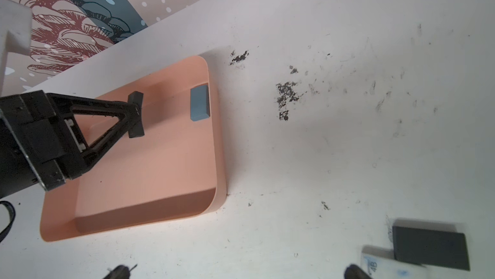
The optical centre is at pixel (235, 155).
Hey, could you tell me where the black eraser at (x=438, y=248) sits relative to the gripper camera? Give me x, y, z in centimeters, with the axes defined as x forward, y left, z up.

16.7, -15.7, -6.8

